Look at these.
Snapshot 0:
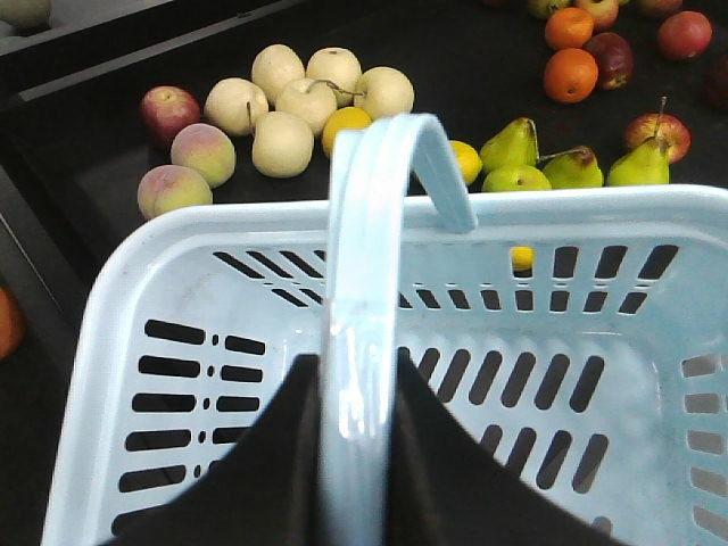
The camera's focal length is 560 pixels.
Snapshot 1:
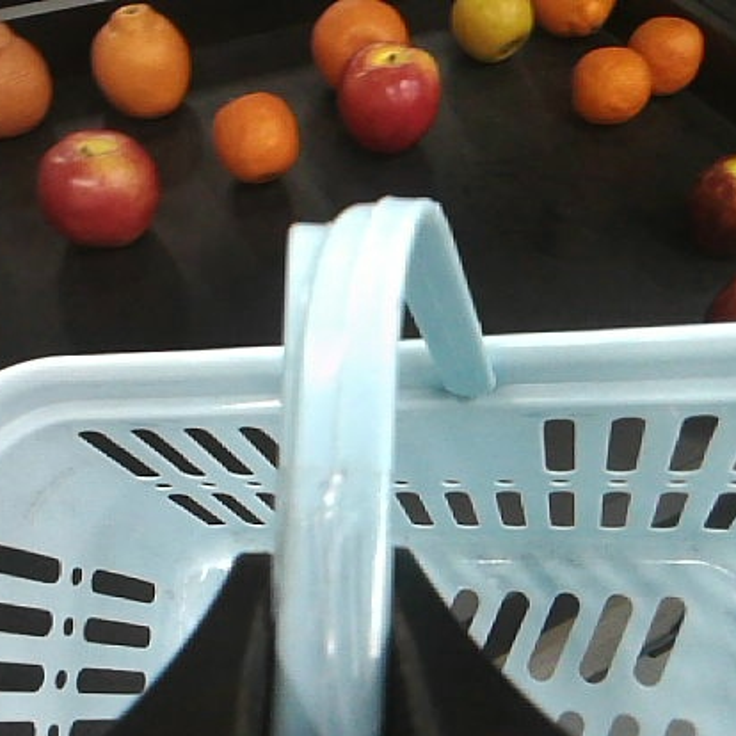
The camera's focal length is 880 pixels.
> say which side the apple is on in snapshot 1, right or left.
left
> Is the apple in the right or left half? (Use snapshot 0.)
left
